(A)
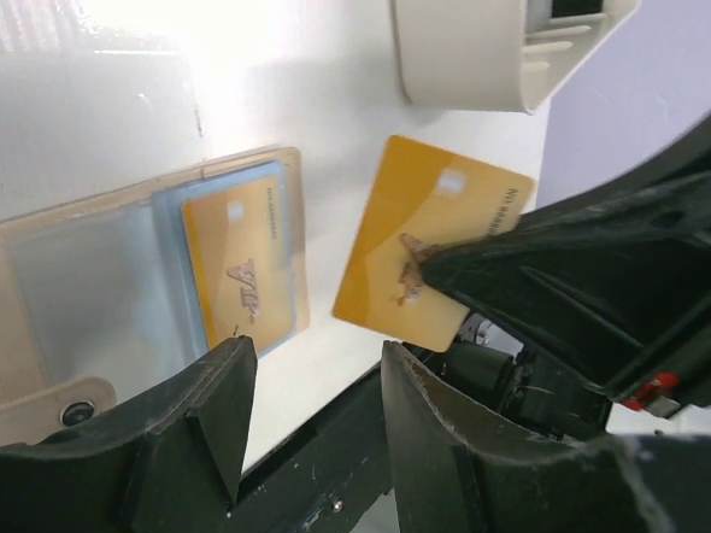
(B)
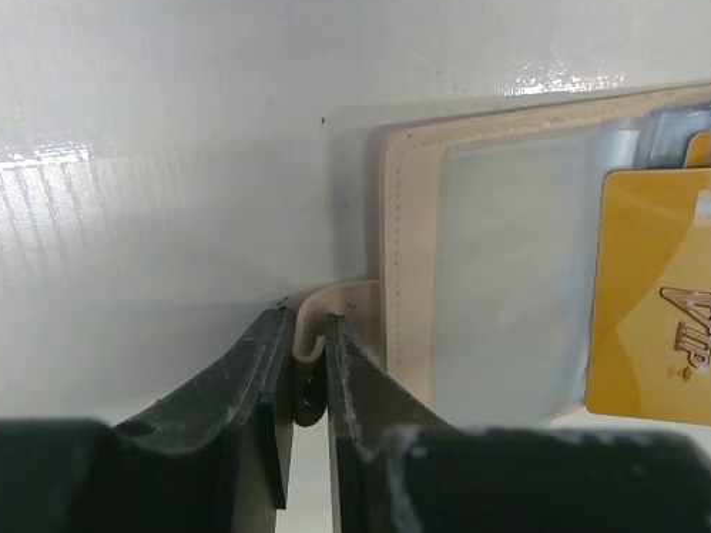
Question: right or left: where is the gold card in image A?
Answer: Left

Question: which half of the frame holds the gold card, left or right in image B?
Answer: Right

